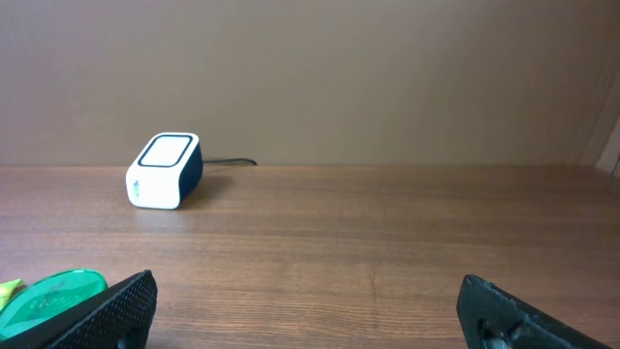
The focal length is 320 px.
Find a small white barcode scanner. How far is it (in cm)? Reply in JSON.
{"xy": [165, 173], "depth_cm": 47.9}
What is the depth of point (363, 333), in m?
0.289
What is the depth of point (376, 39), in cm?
53.6
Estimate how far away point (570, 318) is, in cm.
30.0
